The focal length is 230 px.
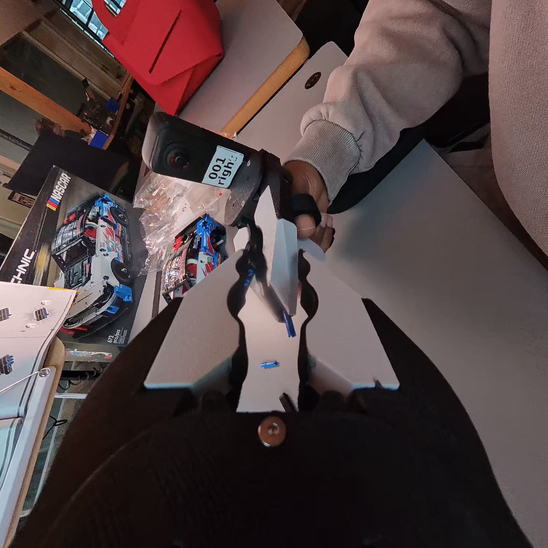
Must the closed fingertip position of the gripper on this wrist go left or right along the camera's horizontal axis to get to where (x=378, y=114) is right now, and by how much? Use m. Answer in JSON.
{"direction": "right", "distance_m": 0.109}

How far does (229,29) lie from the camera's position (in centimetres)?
81.4

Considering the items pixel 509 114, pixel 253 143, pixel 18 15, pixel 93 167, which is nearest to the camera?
pixel 509 114

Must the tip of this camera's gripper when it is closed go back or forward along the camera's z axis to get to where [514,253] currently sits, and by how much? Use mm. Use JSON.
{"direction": "forward", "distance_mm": 33}

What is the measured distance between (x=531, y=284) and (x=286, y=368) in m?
0.236

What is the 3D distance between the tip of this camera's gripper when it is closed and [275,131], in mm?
422

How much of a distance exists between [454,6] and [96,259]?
2.385 ft

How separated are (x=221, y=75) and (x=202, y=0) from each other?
264 millimetres

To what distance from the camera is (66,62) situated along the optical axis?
4420 mm

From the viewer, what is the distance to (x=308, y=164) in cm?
23.3

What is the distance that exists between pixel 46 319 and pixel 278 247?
51.5cm

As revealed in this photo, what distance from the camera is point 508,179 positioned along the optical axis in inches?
7.20

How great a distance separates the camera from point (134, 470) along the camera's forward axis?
0.145ft

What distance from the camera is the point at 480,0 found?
0.644 feet

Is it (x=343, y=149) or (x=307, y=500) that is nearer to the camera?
(x=307, y=500)

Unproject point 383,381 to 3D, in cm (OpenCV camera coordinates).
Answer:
(3.1, 3.0, 6.4)

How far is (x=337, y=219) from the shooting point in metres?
0.306

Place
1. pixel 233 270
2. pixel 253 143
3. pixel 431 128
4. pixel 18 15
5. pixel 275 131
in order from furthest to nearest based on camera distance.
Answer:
pixel 18 15 → pixel 253 143 → pixel 275 131 → pixel 431 128 → pixel 233 270

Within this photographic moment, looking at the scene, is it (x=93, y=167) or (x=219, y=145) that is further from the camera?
(x=93, y=167)

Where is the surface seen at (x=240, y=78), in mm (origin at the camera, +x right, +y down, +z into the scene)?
(-86, -505, 593)

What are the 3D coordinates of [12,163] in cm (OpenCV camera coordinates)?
(-398.8, -167.8, 350.5)

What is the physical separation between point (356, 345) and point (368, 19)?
35.0 centimetres

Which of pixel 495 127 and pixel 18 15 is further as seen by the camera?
pixel 18 15

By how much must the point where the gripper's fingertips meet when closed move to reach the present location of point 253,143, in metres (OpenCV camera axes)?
(-0.047, -0.275, 0.360)

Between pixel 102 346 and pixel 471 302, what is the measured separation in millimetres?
706

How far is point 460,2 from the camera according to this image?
200 millimetres

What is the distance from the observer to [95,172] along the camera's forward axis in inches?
46.15
